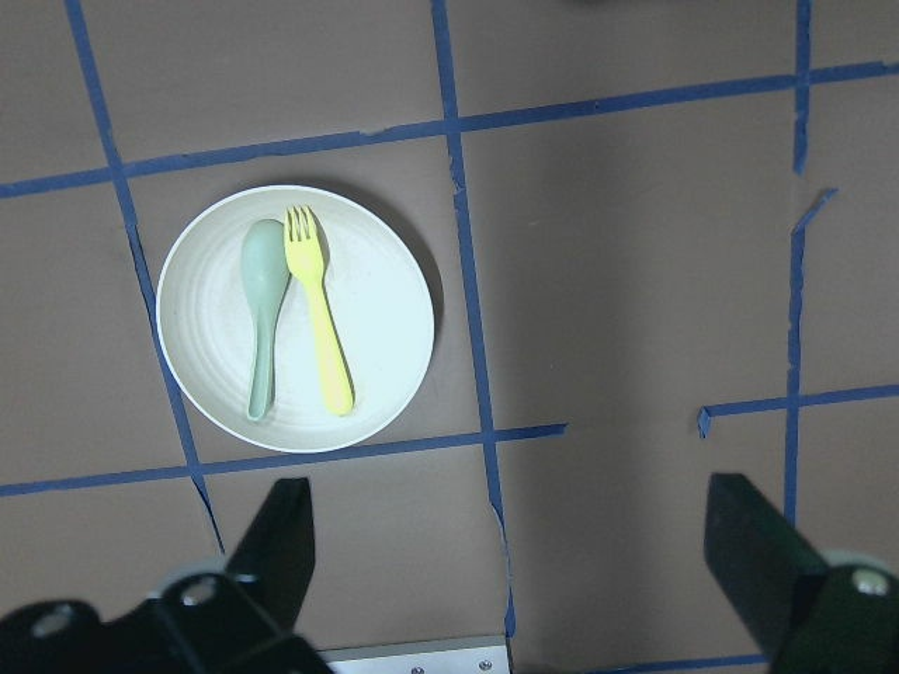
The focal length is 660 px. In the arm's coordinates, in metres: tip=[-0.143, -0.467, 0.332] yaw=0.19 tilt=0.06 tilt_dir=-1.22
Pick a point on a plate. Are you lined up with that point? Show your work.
Plate: at (375, 288)
Where the gripper would land: (482, 267)
Gap right in the picture: about -0.078 m
Gap up in the picture: about -0.014 m
Picture right, in the arm's axes = (cos(yaw), sin(yaw)) = (cos(0.19), sin(0.19)) = (0.982, 0.189)
Picture up, in the arm's axes = (-sin(yaw), cos(yaw)) = (-0.189, 0.982)
Move = gap right * picture right + gap up * picture up = -0.078 * (0.982, 0.189) + (-0.014) * (-0.189, 0.982) = (-0.074, -0.028) m
Target = tip + move = (-0.143, -0.467) + (-0.074, -0.028) = (-0.217, -0.495) m
Distance to move = sqrt((-0.074)^2 + (-0.028)^2) = 0.079 m
Lined up (within 0.02 m)? 0.079 >= 0.02, so no
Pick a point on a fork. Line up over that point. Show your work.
Fork: at (301, 230)
Where the gripper would land: (482, 267)
Gap right in the picture: about -0.127 m
Gap up in the picture: about 0.030 m
Picture right, in the arm's axes = (cos(yaw), sin(yaw)) = (cos(0.19), sin(0.19)) = (0.982, 0.189)
Picture up, in the arm's axes = (-sin(yaw), cos(yaw)) = (-0.189, 0.982)
Move = gap right * picture right + gap up * picture up = -0.127 * (0.982, 0.189) + 0.030 * (-0.189, 0.982) = (-0.130, 0.005) m
Target = tip + move = (-0.143, -0.467) + (-0.130, 0.005) = (-0.273, -0.462) m
Distance to move = sqrt((-0.130)^2 + 0.005^2) = 0.130 m
Already lined up (within 0.02 m)? 0.130 >= 0.02, so no
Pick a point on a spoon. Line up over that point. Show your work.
Spoon: at (263, 266)
Where the gripper would land: (482, 267)
Gap right in the picture: about -0.153 m
Gap up in the picture: about 0.007 m
Picture right, in the arm's axes = (cos(yaw), sin(yaw)) = (cos(0.19), sin(0.19)) = (0.982, 0.189)
Picture up, in the arm's axes = (-sin(yaw), cos(yaw)) = (-0.189, 0.982)
Move = gap right * picture right + gap up * picture up = -0.153 * (0.982, 0.189) + 0.007 * (-0.189, 0.982) = (-0.152, -0.022) m
Target = tip + move = (-0.143, -0.467) + (-0.152, -0.022) = (-0.295, -0.489) m
Distance to move = sqrt((-0.152)^2 + (-0.022)^2) = 0.154 m
Already lined up (within 0.02 m)? 0.154 >= 0.02, so no
